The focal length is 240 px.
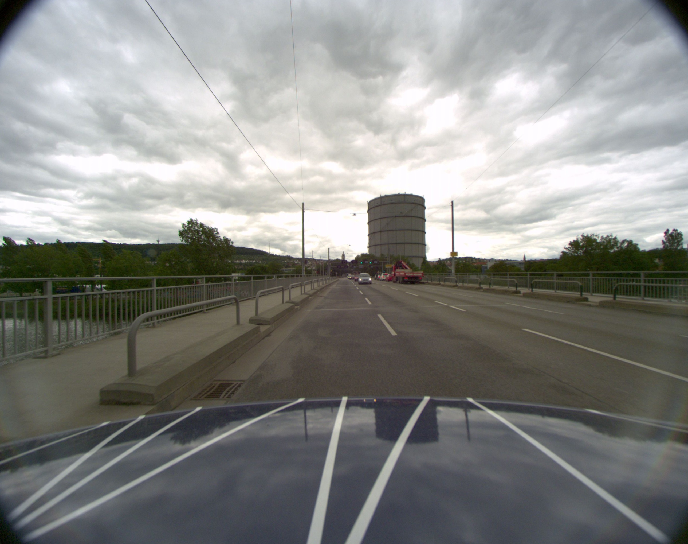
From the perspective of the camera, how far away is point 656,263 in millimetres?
74706

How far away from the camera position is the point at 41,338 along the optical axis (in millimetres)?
4047

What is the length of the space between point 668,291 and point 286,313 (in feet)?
51.7

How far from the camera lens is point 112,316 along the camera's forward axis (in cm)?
529

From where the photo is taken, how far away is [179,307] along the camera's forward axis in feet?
24.4

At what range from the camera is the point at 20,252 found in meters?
77.6

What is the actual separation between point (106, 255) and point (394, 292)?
10083 centimetres

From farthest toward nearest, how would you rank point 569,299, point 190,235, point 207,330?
point 190,235 → point 569,299 → point 207,330

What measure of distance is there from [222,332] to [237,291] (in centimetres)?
530

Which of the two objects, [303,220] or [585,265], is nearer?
[303,220]

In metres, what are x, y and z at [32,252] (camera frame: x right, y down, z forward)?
(-91.13, -5.59, 71.54)

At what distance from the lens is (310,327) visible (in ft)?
25.2

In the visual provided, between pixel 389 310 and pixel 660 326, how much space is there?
7825 mm

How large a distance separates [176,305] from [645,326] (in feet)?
44.4

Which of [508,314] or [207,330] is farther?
[508,314]

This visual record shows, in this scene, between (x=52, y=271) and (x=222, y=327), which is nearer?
(x=222, y=327)

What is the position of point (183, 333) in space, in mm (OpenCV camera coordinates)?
(-4174, 1595, 6329)

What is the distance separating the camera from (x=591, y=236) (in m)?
73.2

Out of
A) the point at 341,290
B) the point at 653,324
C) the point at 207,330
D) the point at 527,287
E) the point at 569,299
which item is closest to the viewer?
the point at 207,330

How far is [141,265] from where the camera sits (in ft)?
247

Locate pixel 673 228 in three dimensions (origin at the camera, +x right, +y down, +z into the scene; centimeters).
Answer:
(10268, -1340, 7552)

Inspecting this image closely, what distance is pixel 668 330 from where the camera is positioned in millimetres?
6422

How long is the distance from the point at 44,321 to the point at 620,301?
62.6 ft
